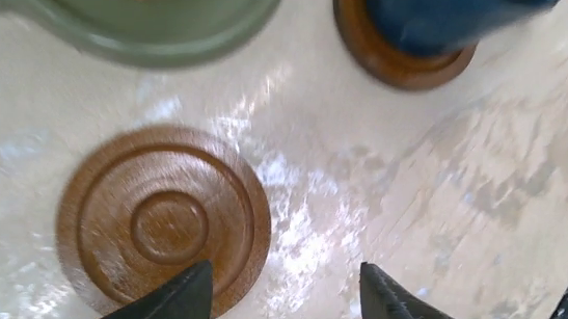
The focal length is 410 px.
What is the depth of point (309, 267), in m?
0.252
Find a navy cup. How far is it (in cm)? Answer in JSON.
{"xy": [435, 2], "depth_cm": 20.8}
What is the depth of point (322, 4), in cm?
25.8
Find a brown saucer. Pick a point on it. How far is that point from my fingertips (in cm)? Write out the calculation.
Where the fingertips would meet: pixel (284, 270), depth ≈ 14.8 cm
Brown saucer: pixel (165, 200), depth ≈ 21.9 cm
Ahead = object depth - fingertip depth = 21.9 - 14.8 = 7.1 cm
Right of the fingertips ≈ -6.8 cm
Down from the fingertips ≈ -2.7 cm
Straight-line distance = √(ahead² + right² + down²) = √(7.1² + (-6.8)² + (-2.7)²) = 10.2 cm
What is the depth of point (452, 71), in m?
0.278
